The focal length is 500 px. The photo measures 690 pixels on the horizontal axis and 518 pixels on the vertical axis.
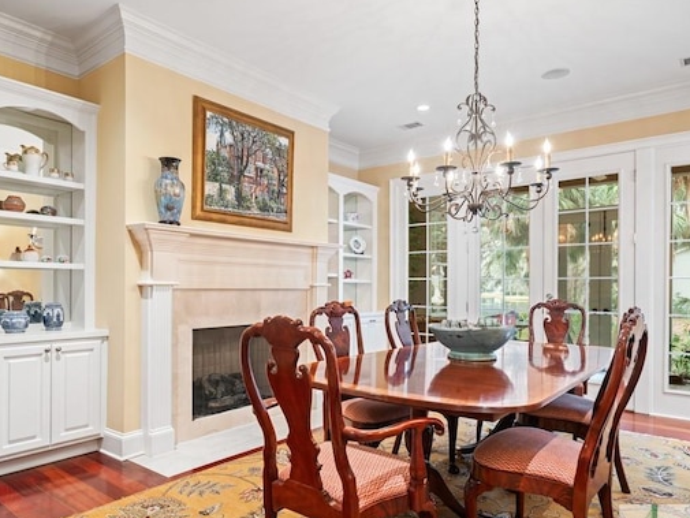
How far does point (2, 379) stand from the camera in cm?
280

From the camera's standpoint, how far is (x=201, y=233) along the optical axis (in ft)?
11.4

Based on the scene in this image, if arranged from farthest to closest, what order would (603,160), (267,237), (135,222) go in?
1. (603,160)
2. (267,237)
3. (135,222)

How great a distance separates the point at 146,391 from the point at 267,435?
1774 mm

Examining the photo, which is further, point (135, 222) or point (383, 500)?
point (135, 222)

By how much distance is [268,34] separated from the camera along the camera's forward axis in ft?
11.3

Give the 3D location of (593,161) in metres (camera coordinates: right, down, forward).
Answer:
(2.38, -0.93, 4.90)

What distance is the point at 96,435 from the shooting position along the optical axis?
10.6 ft

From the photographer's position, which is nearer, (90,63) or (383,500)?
(383,500)

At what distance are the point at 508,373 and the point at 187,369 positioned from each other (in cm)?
224

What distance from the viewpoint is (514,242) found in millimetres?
5313

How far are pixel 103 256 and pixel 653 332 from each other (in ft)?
15.1

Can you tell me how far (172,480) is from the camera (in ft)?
9.13

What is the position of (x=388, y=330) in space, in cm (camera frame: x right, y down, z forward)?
(29, 49, 338)

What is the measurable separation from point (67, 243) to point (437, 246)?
390 centimetres

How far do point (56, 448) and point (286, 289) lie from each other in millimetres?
2049

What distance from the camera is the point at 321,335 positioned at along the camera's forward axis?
5.08 feet

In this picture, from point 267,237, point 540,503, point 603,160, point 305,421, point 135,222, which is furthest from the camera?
point 603,160

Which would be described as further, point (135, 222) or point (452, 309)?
point (452, 309)

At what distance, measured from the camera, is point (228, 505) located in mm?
2487

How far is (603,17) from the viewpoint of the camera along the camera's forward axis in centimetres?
330

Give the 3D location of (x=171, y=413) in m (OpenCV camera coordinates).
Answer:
(-1.21, 1.08, 3.37)

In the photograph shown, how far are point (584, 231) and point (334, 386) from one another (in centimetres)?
416
